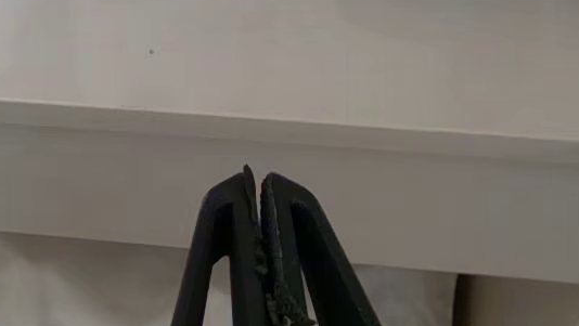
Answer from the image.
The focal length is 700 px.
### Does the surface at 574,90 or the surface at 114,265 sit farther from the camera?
The surface at 114,265.

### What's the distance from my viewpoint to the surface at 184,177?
Approximately 37.5 centimeters.

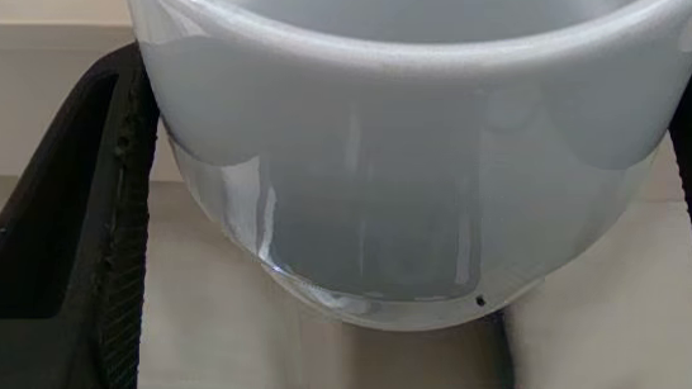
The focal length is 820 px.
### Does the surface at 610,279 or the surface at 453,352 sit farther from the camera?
The surface at 453,352.

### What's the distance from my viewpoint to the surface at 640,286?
Approximately 58.6 centimeters.

